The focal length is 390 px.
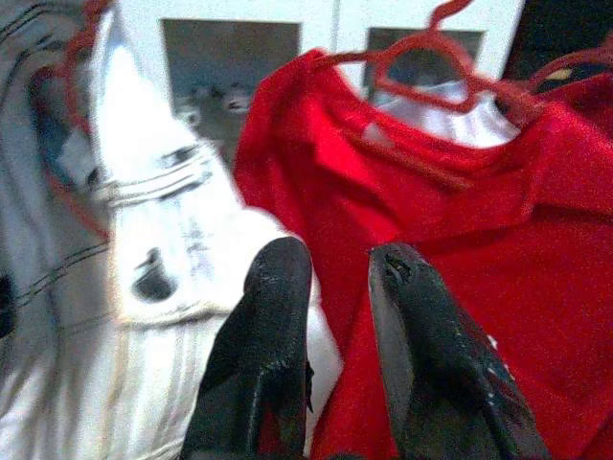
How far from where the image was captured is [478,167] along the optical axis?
25.5 cm

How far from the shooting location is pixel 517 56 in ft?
2.888

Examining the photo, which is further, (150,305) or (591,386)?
(591,386)

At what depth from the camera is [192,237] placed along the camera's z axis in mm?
182

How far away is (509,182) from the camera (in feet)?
0.759

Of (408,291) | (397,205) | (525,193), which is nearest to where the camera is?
(408,291)

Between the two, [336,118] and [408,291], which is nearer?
[408,291]

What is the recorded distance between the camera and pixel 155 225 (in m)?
0.180

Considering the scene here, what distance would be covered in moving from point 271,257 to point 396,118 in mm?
259

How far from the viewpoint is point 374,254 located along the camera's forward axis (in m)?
0.093

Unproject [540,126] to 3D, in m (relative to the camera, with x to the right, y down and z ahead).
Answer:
(0.126, -0.058, 0.214)

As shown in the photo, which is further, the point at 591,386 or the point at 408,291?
the point at 591,386

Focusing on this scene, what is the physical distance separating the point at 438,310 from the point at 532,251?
0.202 metres

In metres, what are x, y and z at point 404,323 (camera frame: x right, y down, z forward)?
(0.017, 0.017, 0.070)

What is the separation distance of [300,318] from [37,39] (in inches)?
10.26

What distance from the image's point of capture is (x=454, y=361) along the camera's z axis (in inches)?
2.37

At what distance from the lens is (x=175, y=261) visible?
7.00 inches

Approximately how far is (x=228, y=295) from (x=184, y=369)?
1.49 inches

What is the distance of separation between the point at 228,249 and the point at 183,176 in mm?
41

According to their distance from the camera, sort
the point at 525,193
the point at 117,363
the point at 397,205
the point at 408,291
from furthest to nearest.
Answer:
1. the point at 397,205
2. the point at 525,193
3. the point at 117,363
4. the point at 408,291

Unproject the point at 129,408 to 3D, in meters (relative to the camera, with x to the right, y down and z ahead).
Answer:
(-0.077, 0.075, 0.164)

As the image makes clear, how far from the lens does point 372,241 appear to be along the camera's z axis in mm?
314
